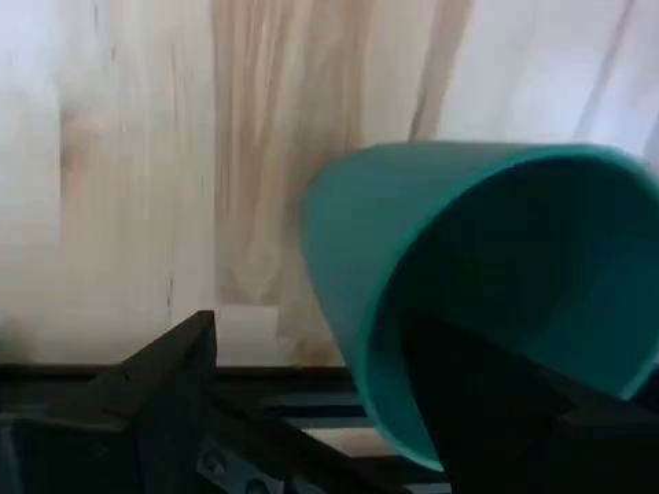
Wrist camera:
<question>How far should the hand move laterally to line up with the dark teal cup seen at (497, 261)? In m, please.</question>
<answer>0.068m right</answer>
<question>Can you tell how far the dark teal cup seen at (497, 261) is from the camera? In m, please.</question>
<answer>About 0.152m</answer>
